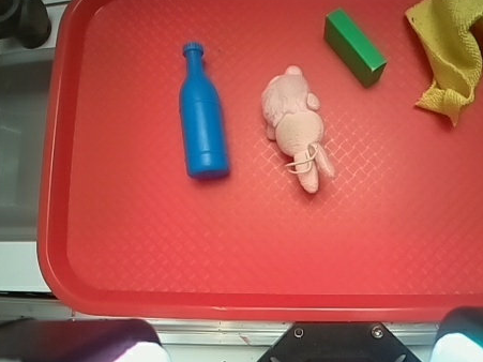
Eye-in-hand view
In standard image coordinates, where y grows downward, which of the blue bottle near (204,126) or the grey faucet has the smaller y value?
The grey faucet
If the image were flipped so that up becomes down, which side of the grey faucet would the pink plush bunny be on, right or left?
Right
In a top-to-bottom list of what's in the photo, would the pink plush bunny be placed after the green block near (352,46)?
Yes
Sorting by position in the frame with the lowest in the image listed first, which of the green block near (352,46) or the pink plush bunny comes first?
The pink plush bunny
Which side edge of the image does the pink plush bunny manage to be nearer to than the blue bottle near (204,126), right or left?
Right
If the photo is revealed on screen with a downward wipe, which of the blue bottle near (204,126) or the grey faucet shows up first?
The grey faucet
